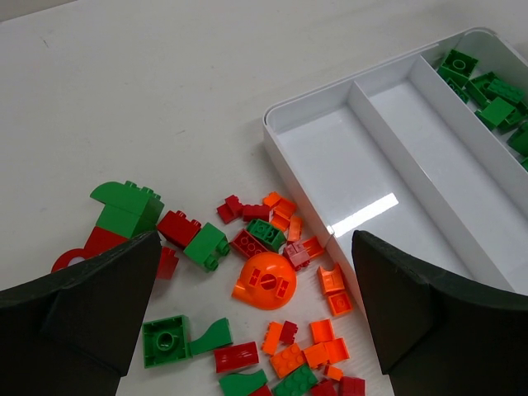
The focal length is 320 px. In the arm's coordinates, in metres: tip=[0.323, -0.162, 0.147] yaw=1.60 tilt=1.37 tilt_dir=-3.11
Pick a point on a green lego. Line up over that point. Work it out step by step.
Green lego: pixel (166, 336)
Spot straight below the gripper: (260, 293)
Offset right in the picture ≈ -0.072 m
Offset up in the picture ≈ -0.031 m
Picture right, in the arm's axes = (cos(yaw), sin(yaw)) = (cos(1.60), sin(1.60)) = (-0.029, 1.000)
Picture up, in the arm's axes = (-sin(yaw), cos(yaw)) = (-1.000, -0.029)
Move = offset right * picture right + offset up * picture up = -0.072 * (-0.029, 1.000) + (-0.031) * (-1.000, -0.029) = (0.033, -0.071) m
Goal = tip + move = (0.323, -0.162) + (0.033, -0.071) = (0.356, -0.233) m
Length of the move = sqrt(0.033^2 + (-0.071)^2) = 0.078 m
Lined up to begin with (within 0.02 m)? 0.078 >= 0.02, so no
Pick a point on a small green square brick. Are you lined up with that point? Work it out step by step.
Small green square brick: pixel (499, 109)
Spot straight below the gripper: (260, 293)
Offset right in the picture ≈ 0.227 m
Offset up in the picture ≈ 0.162 m
Picture right, in the arm's axes = (cos(yaw), sin(yaw)) = (cos(1.60), sin(1.60)) = (-0.029, 1.000)
Picture up, in the arm's axes = (-sin(yaw), cos(yaw)) = (-1.000, -0.029)
Move = offset right * picture right + offset up * picture up = 0.227 * (-0.029, 1.000) + 0.162 * (-1.000, -0.029) = (-0.169, 0.222) m
Goal = tip + move = (0.323, -0.162) + (-0.169, 0.222) = (0.154, 0.060) m
Length of the move = sqrt((-0.169)^2 + 0.222^2) = 0.279 m
Lined up (within 0.02 m)? 0.279 >= 0.02, so no
